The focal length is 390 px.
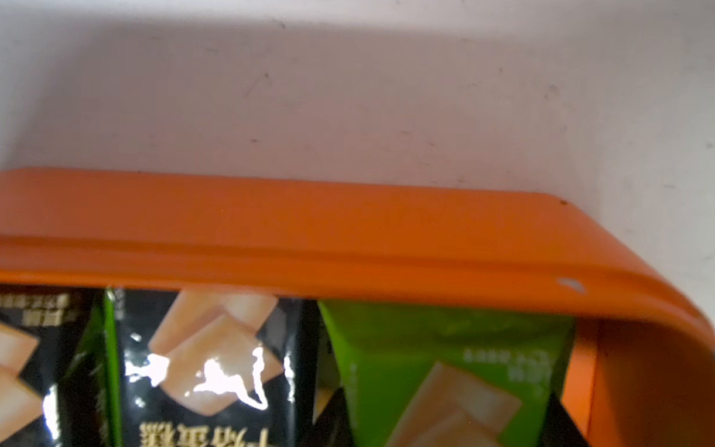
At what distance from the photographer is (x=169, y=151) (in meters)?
0.118

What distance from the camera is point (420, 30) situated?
9.5 centimetres

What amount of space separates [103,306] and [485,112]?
10.3cm

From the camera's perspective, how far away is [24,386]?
107 mm

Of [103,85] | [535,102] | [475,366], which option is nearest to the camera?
[475,366]

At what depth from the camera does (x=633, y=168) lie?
9.4 centimetres

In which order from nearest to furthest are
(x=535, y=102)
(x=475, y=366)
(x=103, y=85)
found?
1. (x=475, y=366)
2. (x=535, y=102)
3. (x=103, y=85)

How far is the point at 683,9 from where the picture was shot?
0.081 metres

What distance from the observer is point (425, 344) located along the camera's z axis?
7.7cm

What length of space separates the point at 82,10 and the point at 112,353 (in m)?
0.079

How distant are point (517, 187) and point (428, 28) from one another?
1.81 inches

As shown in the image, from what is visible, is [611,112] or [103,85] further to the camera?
[103,85]

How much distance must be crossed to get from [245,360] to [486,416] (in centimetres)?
5.5

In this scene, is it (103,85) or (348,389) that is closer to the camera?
(348,389)

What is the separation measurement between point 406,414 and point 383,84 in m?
0.071

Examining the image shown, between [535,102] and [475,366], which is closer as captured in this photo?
[475,366]

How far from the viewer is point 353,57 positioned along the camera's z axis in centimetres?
10.1

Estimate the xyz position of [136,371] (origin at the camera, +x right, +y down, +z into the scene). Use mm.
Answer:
(-48, 30, 105)

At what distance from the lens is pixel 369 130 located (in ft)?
0.346

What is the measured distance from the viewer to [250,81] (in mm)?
108

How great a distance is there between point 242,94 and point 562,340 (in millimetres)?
94

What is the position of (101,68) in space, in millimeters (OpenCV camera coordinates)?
(-64, -38, 114)

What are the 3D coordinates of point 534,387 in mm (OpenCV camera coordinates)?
(34, 29, 73)
